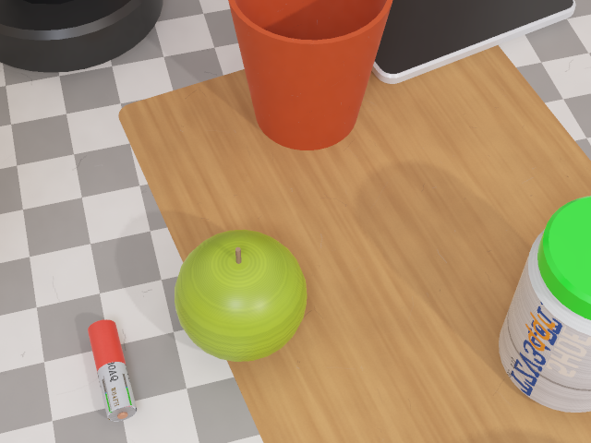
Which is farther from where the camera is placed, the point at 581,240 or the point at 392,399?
the point at 392,399

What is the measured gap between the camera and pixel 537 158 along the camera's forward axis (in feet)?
1.859

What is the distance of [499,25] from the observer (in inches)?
24.45

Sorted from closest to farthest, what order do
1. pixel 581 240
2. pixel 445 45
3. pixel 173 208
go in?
1. pixel 581 240
2. pixel 173 208
3. pixel 445 45

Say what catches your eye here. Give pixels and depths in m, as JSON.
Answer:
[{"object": "battery", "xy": [112, 370], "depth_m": 0.466}]

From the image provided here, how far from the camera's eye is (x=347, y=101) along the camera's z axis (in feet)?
1.760

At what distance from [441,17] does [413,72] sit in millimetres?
53

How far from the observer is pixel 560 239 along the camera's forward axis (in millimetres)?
413

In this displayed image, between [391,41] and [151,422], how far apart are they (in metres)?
0.287

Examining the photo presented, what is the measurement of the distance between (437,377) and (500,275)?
0.237 feet

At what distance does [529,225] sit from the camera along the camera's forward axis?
53.8 centimetres

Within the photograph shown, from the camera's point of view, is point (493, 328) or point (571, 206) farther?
point (493, 328)

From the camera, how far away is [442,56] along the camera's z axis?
604 mm

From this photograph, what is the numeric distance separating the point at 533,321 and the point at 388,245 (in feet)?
0.383

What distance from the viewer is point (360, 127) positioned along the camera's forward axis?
1.900 feet

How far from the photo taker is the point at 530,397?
46.8 centimetres

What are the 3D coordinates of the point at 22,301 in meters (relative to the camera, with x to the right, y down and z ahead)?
(-0.143, 0.042, 0.505)

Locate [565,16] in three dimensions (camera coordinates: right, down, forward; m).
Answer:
(0.177, -0.135, 0.633)
